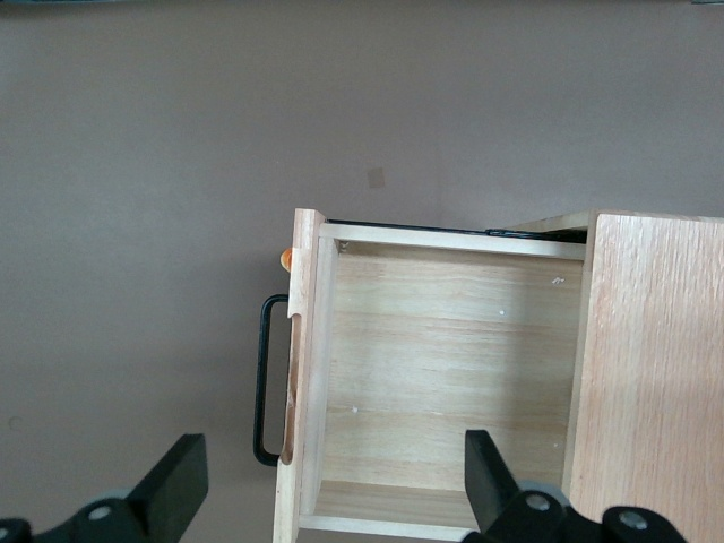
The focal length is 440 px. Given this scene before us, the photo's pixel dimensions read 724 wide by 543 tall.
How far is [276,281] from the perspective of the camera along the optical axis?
0.676 m

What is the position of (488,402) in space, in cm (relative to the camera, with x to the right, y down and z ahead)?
(13.2, 13.3, 47.0)

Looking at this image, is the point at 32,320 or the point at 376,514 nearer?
the point at 376,514

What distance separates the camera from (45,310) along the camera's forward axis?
683mm

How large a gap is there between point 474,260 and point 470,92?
0.330 meters

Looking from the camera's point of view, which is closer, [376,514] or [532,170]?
[376,514]

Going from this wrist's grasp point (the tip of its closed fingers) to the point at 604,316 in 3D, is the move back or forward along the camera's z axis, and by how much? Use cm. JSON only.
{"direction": "forward", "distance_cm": 18.1}

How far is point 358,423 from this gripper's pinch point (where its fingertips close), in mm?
327

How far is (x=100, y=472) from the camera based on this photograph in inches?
27.43

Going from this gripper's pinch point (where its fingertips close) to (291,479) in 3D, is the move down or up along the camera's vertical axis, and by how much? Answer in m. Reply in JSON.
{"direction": "down", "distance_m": 0.121}

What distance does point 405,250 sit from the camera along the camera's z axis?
1.506 ft

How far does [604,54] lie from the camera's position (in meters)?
0.651

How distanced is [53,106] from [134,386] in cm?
44.7

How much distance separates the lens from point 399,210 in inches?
26.31

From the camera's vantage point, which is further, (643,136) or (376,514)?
(643,136)

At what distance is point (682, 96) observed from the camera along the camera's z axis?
2.142 ft

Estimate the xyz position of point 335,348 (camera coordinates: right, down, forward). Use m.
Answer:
(-0.032, 0.075, 0.467)

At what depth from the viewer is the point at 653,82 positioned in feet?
2.140

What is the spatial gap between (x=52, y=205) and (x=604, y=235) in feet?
2.472

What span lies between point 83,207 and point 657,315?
757mm

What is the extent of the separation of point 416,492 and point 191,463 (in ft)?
1.279

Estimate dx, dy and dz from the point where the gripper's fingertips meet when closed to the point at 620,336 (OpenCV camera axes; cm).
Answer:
(21.4, -0.6, 18.2)

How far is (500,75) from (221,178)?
450 mm

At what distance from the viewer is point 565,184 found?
66.2 cm

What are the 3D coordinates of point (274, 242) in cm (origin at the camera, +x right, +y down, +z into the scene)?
(-14.0, -5.5, 67.3)
